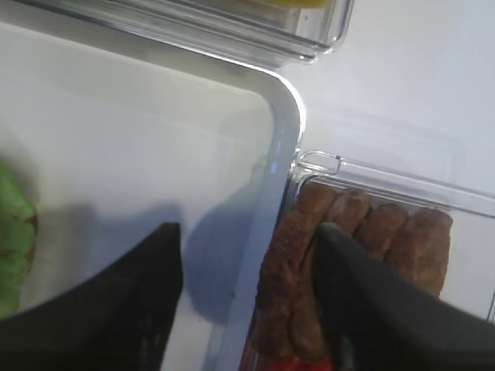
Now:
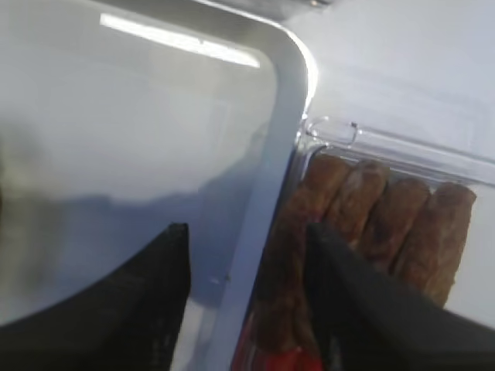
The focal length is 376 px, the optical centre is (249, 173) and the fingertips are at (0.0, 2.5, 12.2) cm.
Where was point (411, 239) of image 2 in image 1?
[391, 258]
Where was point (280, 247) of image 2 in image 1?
[275, 262]
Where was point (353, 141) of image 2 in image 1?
[338, 171]
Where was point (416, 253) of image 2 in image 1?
[394, 269]
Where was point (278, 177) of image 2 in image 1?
[277, 203]
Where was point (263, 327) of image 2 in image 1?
[263, 333]
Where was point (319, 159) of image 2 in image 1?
[309, 186]
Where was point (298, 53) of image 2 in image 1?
[290, 95]
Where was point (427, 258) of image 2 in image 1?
[403, 274]
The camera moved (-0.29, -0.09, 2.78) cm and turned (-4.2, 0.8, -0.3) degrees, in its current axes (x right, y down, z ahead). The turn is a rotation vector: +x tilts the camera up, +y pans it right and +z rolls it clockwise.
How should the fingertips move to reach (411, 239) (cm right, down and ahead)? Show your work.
In image 1: (391, 258)
Lens distortion: small
Without the rotation = (391, 258) rotated by (4.2, -0.8, 0.3) degrees = (383, 230)
Parallax in x = 383 − 411 = -28 px
Pixels from centre = 383 − 249 = 134 px
Depth = (focal length × move right − pixels from centre × move ahead) / parallax = (376 × (-0.29) − 134 × 2.78) / (-28) = (-109.04 − 372.52) / (-28) = -481.56 / (-28) = 17.2 cm
Right of the camera = (x − centre x) × depth / focal length = (411 − 249) × 17.2 / 376 = 7.4 cm
Down from the camera = (y − centre y) × depth / focal length = (239 − 173) × 17.2 / 376 = 3.0 cm
From the fingertips = (right, down, depth) − fingertips = (7.4, 3.0, 17.2) − (0.0, 2.5, 12.2) = (7.4, 0.5, 5.0) cm
Between the fingers? no
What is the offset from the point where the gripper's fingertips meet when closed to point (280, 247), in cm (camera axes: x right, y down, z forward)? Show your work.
In image 1: (275, 262)
Lens distortion: small
Without the rotation = (275, 262) rotated by (4.2, -0.8, 0.3) degrees = (269, 233)
Parallax in y = 233 − 247 = -14 px
Pixels from centre = 233 − 173 = 60 px
Depth = (focal length × move down − pixels from centre × move ahead) / parallax = (376 × (-0.09) − 60 × 2.78) / (-14) = (-33.84 − 166.8) / (-14) = -200.64 / (-14) = 14.3 cm
Right of the camera = (x − centre x) × depth / focal length = (280 − 249) × 14.3 / 376 = 1.2 cm
Down from the camera = (y − centre y) × depth / focal length = (247 − 173) × 14.3 / 376 = 2.8 cm
From the fingertips = (right, down, depth) − fingertips = (1.2, 2.8, 14.3) − (0.0, 2.5, 12.2) = (1.2, 0.3, 2.1) cm
Between the fingers? no
